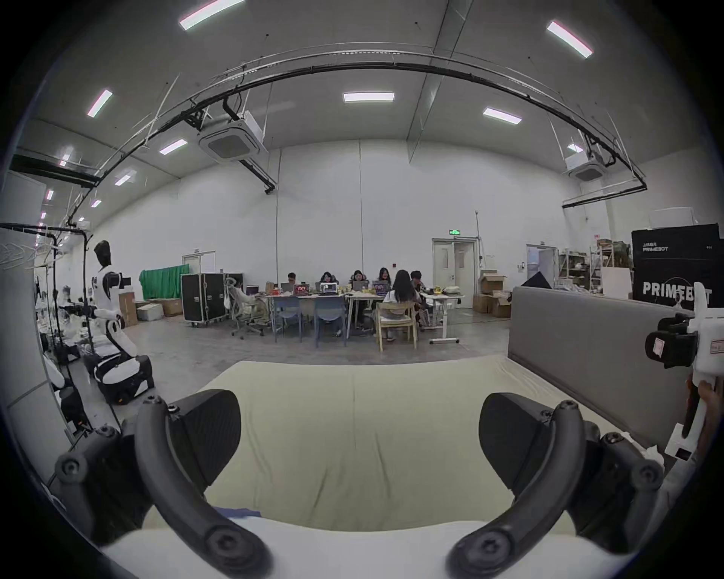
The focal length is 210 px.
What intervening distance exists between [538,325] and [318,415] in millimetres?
1333

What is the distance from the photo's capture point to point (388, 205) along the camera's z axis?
6.140m

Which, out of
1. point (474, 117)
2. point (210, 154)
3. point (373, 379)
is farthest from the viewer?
point (474, 117)

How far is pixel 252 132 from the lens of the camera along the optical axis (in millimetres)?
2449

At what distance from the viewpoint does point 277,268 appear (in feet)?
20.712

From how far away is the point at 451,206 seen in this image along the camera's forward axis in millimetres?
6125

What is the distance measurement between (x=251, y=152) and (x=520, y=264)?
839.0 cm

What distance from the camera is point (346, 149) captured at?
19.674ft

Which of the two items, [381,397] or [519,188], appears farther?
[519,188]

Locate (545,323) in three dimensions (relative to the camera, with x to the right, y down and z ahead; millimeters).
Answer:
(1073, 196, 953)

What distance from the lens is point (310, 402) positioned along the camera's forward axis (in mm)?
945

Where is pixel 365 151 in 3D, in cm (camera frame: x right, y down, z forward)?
(11.0, -447.5, 599.8)

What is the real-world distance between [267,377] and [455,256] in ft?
21.517

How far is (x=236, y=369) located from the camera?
127.6 cm

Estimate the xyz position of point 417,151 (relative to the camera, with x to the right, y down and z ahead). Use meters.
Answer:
(1.796, -4.568, 5.974)

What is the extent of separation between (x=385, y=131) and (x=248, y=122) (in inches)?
186.82

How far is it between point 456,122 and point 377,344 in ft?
21.377

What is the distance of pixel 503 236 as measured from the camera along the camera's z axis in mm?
6185

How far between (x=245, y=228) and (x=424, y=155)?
6.375m

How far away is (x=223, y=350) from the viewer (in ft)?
9.808

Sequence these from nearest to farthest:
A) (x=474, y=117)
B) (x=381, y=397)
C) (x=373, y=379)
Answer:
1. (x=381, y=397)
2. (x=373, y=379)
3. (x=474, y=117)

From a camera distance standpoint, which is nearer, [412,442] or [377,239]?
[412,442]

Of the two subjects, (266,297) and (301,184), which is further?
(301,184)
